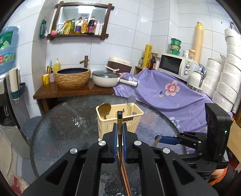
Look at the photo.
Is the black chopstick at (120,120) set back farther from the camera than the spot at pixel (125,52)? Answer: no
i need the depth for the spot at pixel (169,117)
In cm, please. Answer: 71.7cm
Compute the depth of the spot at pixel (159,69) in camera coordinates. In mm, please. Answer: 1056mm
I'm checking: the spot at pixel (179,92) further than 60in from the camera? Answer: no
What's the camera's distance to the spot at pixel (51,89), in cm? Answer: 69.3cm
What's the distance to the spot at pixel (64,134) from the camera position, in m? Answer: 0.334m
